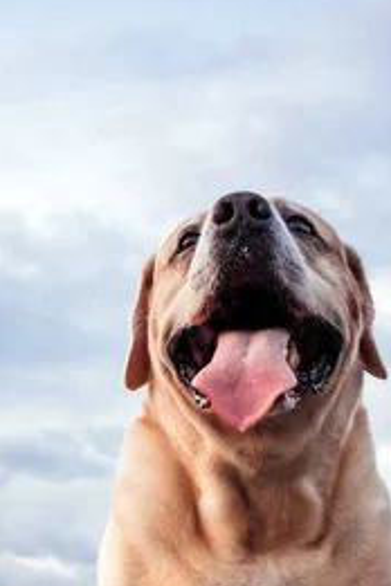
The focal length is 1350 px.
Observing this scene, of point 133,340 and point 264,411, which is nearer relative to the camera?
point 264,411

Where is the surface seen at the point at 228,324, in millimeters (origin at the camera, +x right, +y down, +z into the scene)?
(102, 99, 4238)

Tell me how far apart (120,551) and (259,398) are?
2.31 feet

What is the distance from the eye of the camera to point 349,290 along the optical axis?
4.55 m

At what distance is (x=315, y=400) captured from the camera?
414 centimetres

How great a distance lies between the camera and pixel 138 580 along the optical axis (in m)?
4.15

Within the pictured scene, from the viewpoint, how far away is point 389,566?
4.12m

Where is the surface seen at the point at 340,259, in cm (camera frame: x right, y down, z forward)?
(49, -11, 463)

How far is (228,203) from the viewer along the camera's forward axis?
4.25 meters

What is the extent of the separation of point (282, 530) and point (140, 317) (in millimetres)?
976

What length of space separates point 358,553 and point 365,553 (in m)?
0.02

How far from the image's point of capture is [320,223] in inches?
183

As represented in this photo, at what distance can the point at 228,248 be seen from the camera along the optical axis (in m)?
4.15

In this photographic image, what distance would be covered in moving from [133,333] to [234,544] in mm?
926

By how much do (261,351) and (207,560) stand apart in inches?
25.9

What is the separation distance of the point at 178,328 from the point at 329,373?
49cm

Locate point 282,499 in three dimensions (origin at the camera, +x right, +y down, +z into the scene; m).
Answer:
(0.26, 0.63, 4.11)

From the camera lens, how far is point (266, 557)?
4.05 meters

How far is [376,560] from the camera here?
4.11 m
